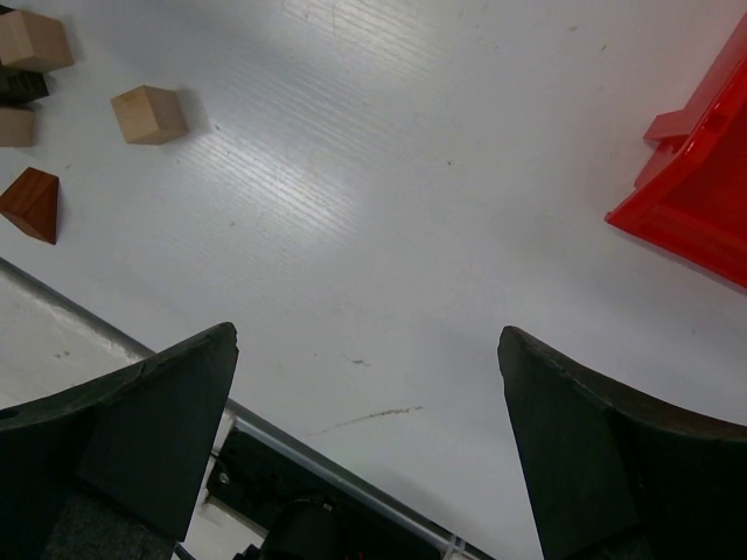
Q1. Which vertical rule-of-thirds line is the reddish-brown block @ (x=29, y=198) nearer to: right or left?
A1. Left.

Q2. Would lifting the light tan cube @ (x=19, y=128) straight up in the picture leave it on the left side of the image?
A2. Yes.

